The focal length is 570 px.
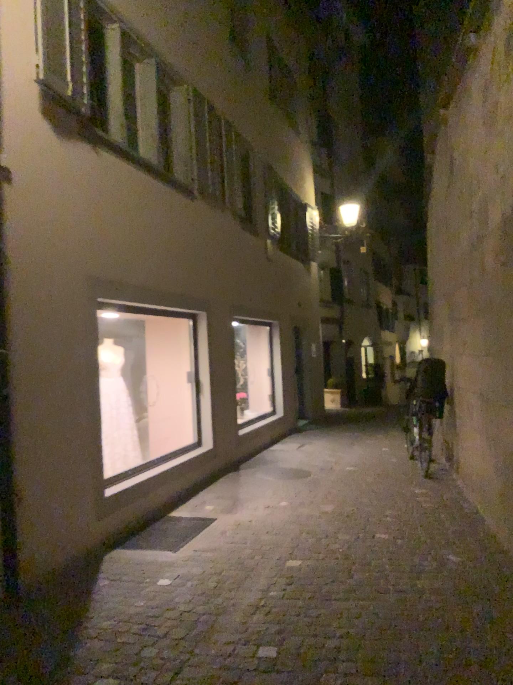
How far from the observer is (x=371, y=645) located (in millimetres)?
2883

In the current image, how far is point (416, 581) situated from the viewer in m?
3.56

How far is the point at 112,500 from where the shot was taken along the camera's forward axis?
4949 millimetres

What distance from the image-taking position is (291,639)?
3.01 m

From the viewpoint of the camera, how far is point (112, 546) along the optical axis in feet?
15.2

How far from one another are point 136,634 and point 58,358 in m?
2.10

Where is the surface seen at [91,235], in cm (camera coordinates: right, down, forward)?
(-139, -84, 483)

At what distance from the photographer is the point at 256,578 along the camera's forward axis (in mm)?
3834

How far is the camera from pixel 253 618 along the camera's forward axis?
3283 mm

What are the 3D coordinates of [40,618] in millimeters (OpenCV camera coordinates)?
(-1272, 1670, 3387)

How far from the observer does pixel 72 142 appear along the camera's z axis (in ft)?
15.4

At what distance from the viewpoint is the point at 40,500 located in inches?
160

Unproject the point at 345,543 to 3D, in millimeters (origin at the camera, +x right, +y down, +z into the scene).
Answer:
(677, 1577, 4348)

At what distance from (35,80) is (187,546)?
3.68 metres

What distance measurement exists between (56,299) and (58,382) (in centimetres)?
64

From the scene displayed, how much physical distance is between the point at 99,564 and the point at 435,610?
2.38 metres
